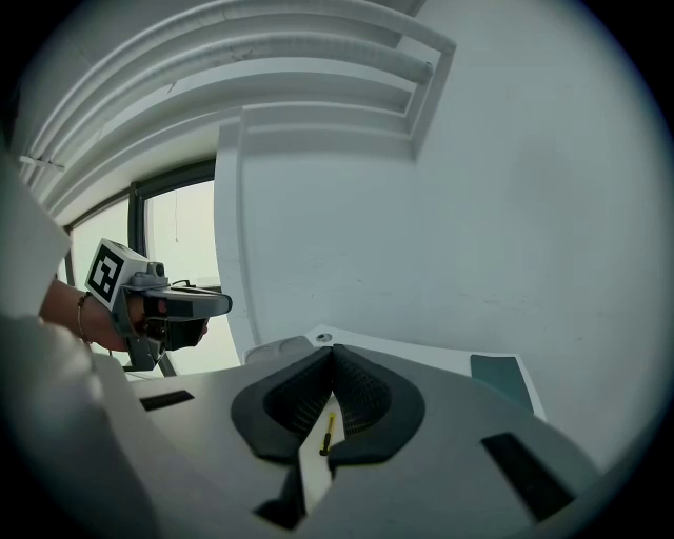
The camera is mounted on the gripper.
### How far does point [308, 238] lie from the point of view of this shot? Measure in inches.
approx. 27.8 in

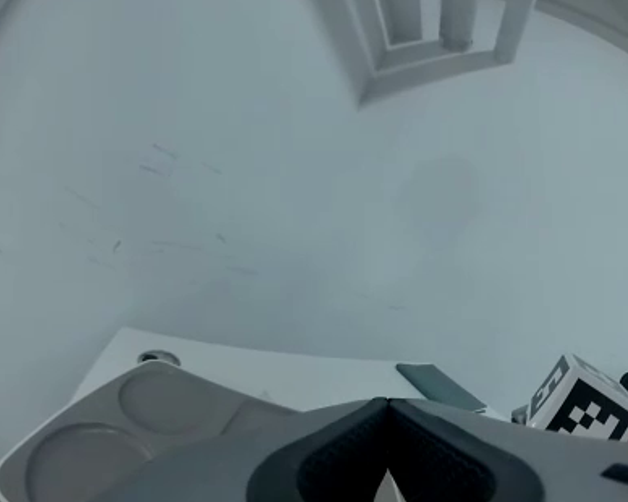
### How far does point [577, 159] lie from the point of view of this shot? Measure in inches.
approx. 21.1 in

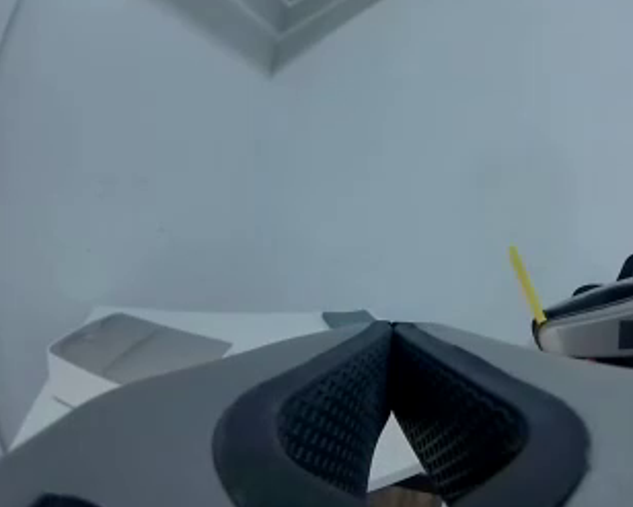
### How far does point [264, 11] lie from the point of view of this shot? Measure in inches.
approx. 40.0 in

